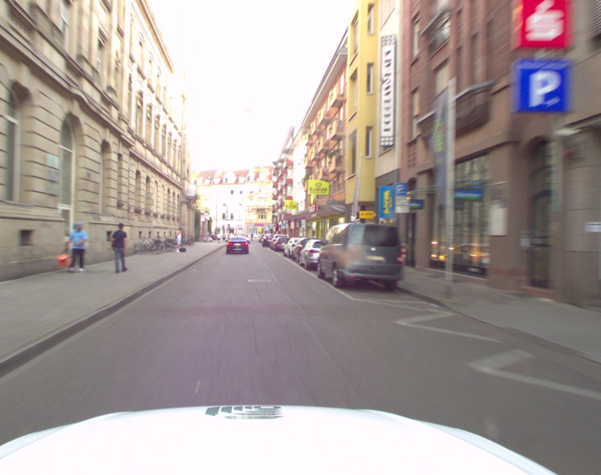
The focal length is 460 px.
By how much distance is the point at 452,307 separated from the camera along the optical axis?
11354 millimetres

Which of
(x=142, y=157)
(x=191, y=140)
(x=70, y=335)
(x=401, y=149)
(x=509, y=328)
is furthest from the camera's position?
(x=191, y=140)

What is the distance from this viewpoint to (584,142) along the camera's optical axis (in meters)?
11.6

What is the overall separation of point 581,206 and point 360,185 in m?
16.8

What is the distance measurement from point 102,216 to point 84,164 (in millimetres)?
3053

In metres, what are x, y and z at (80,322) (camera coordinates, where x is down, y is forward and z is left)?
(1.39, 7.19, 3.65)

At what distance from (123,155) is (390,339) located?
72.3 feet

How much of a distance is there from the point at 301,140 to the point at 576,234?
2228 inches

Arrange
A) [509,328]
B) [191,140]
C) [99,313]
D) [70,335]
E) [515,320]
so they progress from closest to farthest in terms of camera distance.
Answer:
[70,335] < [99,313] < [509,328] < [515,320] < [191,140]

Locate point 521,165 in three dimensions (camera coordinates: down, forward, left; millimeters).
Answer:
(-2008, 13837, -5971)

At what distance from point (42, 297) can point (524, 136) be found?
1308 cm

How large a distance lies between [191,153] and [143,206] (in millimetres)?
27255

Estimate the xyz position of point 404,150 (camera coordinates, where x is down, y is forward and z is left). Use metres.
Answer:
(-4.16, 23.21, -4.79)

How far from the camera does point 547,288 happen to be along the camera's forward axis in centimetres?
1314

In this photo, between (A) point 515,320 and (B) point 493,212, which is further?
(B) point 493,212

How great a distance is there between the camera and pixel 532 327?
9343mm

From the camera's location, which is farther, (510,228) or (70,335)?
(510,228)

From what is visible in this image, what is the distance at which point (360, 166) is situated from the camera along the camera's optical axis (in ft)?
91.8

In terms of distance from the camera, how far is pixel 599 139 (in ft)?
37.6

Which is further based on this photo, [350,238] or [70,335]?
[350,238]

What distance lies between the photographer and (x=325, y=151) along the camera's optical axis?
44.9 metres

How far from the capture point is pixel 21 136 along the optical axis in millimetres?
13351

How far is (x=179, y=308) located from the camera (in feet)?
31.0
